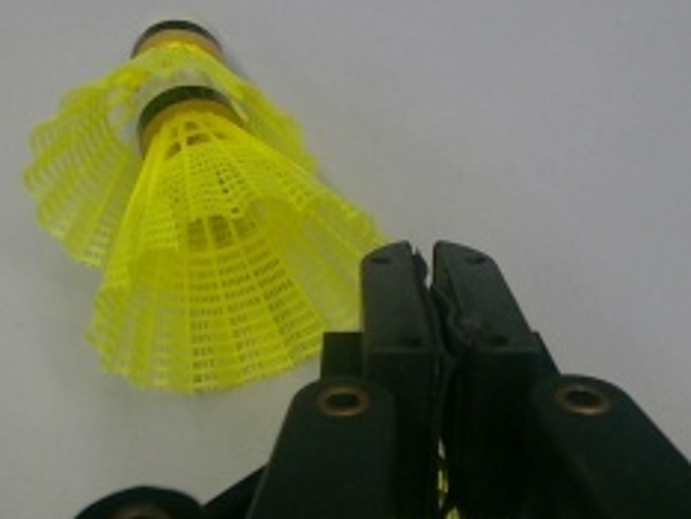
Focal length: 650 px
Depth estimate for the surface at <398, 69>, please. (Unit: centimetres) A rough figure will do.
~22 cm
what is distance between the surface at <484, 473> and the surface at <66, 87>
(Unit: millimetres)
~181 mm
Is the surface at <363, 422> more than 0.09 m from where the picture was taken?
No
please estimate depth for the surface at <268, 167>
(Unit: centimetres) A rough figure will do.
~15 cm
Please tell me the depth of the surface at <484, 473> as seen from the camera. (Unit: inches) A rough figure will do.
~3 in
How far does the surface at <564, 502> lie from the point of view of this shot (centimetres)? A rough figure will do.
~6 cm
